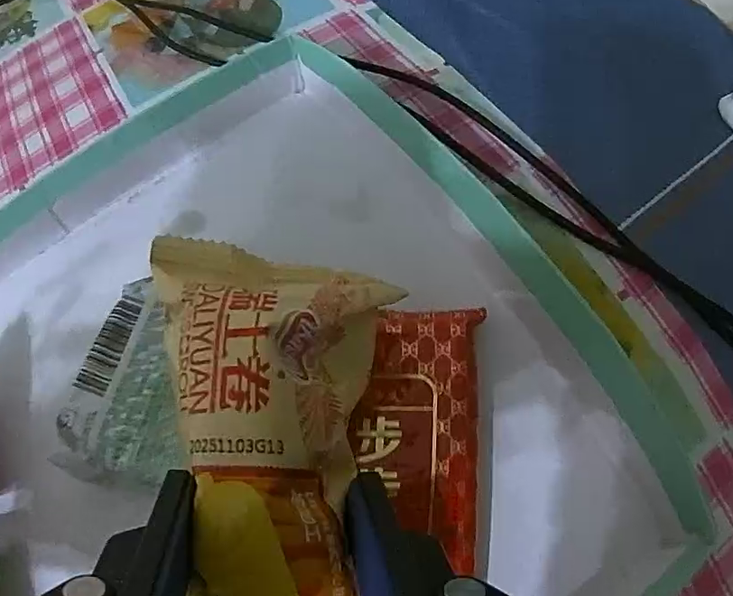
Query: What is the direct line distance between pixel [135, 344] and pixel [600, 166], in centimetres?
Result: ~18.2 centimetres.
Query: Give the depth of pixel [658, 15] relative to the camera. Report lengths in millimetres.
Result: ~248 millimetres.
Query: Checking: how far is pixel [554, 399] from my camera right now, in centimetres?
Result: ~16.2 centimetres.
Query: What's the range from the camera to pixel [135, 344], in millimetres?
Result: ~152 millimetres.
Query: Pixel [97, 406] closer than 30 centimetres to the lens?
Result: Yep.
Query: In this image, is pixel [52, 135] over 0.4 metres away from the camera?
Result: Nope.
